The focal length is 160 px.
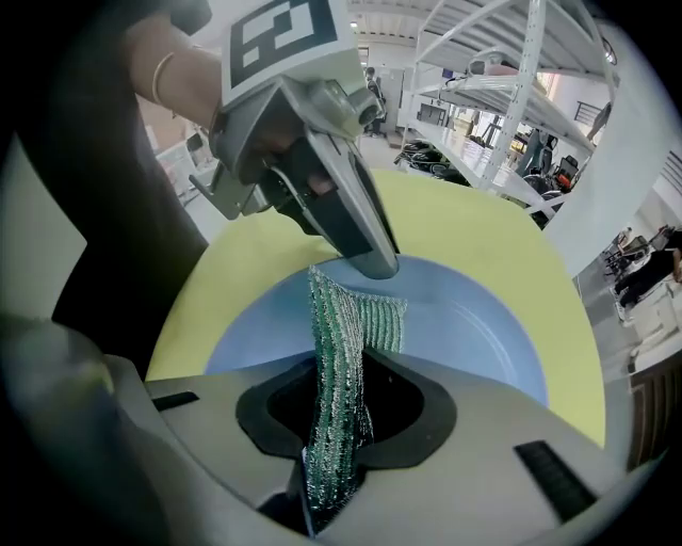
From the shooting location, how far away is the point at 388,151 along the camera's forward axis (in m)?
2.363

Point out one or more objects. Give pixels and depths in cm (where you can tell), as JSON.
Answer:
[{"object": "green mesh scrubber", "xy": [344, 330]}, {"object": "blue plate", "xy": [481, 320], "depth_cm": 12.1}, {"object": "yellow desk", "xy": [485, 230], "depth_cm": 22.0}]

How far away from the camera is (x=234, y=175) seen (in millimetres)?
71

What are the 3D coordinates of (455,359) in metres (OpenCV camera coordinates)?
(0.099, 0.081, 0.121)

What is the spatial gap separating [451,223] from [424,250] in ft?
0.287

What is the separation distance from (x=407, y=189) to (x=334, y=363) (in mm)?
307

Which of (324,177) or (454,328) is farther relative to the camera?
(454,328)

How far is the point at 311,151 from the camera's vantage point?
2.71 inches

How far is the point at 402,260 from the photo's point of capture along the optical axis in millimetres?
134

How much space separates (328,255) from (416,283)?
0.329 ft

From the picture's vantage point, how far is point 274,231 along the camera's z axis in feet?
0.671

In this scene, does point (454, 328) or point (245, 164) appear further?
point (454, 328)

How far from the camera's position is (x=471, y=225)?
226 mm

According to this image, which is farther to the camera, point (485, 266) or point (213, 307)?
point (485, 266)

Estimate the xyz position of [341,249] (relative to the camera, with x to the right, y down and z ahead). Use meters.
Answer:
(-0.004, -0.015, 0.105)

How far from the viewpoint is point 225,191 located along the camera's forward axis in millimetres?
98

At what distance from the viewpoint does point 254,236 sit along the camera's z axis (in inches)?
7.89
